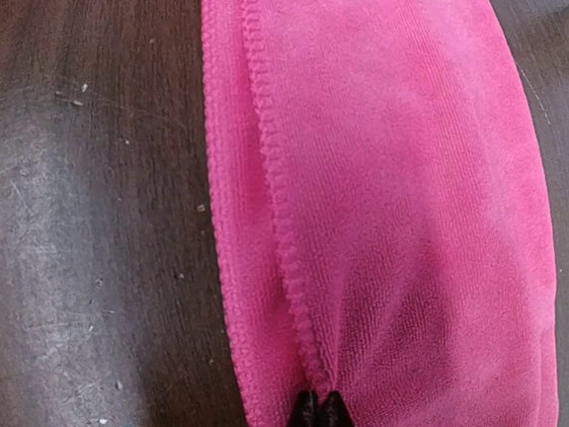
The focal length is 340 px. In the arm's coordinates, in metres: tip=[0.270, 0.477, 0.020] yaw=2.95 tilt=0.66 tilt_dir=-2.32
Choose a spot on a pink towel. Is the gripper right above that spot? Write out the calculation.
Pink towel: pixel (379, 193)
Where the gripper would land: (318, 402)
Offset right in the image ≈ 0.022 m
Offset up in the image ≈ 0.065 m
Image right, in the arm's axes = (cos(yaw), sin(yaw)) = (cos(2.95), sin(2.95)) = (-0.982, 0.190)
Image up, in the arm's axes = (-sin(yaw), cos(yaw)) = (-0.190, -0.982)
Move = offset right · image right + offset up · image up = 0.022 · (-0.982, 0.190) + 0.065 · (-0.190, -0.982) = (-0.034, -0.060) m
Target = tip + move = (0.270, 0.477) + (-0.034, -0.060) = (0.236, 0.417) m
Length of the move = √((-0.034)² + (-0.060)²) = 0.069 m
Lined up (within 0.02 m)? 0.069 ≥ 0.02, so no
